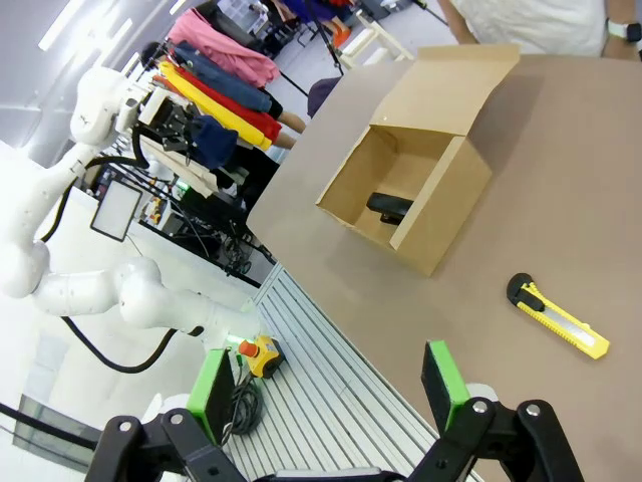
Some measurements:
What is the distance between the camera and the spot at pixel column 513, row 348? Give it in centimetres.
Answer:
35.5
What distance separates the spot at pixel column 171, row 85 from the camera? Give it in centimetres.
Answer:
166.1
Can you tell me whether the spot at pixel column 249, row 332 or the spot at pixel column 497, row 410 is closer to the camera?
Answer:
spot at pixel column 497, row 410
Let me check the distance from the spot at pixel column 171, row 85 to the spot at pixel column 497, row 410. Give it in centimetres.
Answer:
199.6
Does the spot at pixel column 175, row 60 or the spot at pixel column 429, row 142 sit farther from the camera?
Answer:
spot at pixel column 175, row 60
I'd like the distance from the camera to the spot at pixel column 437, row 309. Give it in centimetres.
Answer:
45.8
